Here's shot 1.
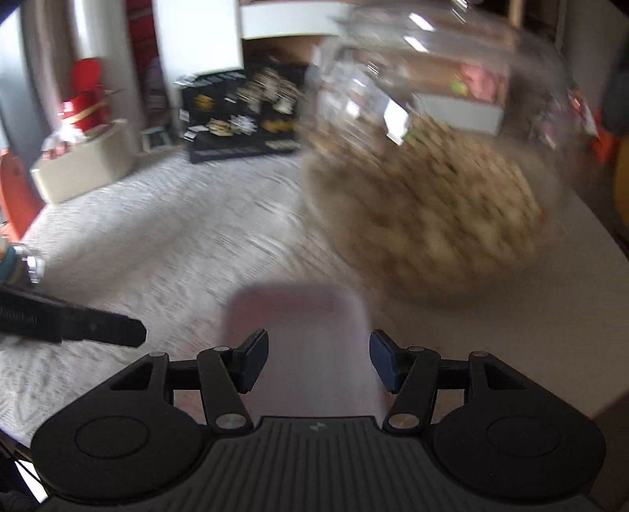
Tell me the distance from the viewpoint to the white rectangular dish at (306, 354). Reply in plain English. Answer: From the lens, the white rectangular dish at (306, 354) is about 269 mm away.
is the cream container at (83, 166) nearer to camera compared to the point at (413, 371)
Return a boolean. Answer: False
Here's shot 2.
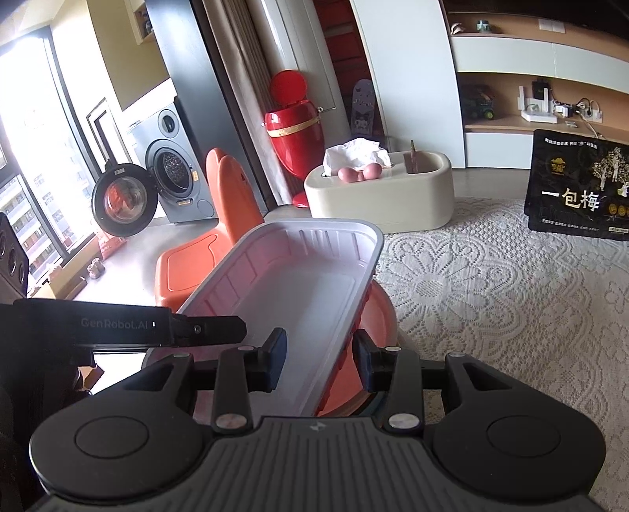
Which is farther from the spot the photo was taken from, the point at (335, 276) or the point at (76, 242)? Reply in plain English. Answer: Given the point at (335, 276) and the point at (76, 242), the farther one from the lens is the point at (76, 242).
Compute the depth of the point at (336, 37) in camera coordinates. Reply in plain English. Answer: The depth of the point at (336, 37) is 1338 mm.
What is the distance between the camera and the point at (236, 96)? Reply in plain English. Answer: Along the camera's viewing axis, the point at (236, 96) is 1274 mm out.
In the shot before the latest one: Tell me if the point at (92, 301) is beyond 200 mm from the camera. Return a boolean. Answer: True
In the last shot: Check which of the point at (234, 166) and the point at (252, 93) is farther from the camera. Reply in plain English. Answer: Ranking the point at (234, 166) and the point at (252, 93) by depth, the farther comes out as the point at (252, 93).
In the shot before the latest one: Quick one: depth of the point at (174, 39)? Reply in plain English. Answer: The scene depth at the point at (174, 39) is 1067 mm.
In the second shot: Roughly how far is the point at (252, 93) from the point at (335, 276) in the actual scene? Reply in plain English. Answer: The 3D distance between the point at (252, 93) and the point at (335, 276) comes to 1383 mm.
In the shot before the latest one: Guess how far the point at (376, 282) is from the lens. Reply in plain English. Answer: In camera coordinates, the point at (376, 282) has a depth of 325 mm.
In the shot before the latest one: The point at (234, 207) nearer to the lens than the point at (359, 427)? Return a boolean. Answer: False
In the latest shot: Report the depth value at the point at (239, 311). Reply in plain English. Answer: From the lens, the point at (239, 311) is about 201 mm away.
